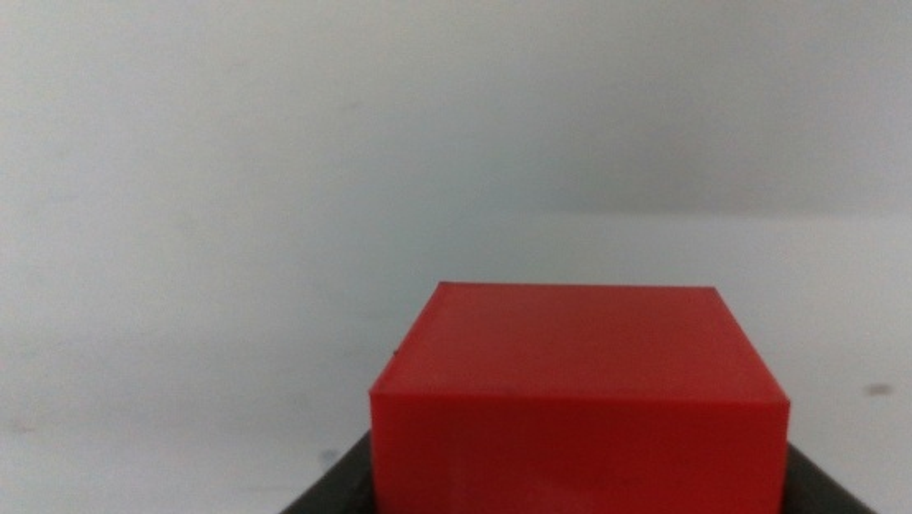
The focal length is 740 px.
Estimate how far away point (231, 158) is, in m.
0.197
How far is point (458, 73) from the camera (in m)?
0.185
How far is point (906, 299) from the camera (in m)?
0.189
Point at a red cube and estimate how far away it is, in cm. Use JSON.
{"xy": [580, 404], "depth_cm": 9.3}
